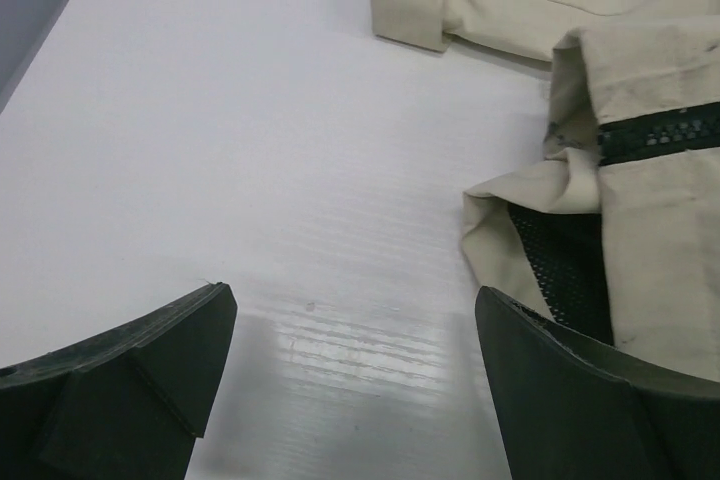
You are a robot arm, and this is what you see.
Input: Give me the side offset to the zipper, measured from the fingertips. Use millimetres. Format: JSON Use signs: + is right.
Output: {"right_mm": 99}
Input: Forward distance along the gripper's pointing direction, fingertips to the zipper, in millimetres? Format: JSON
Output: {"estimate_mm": 27}
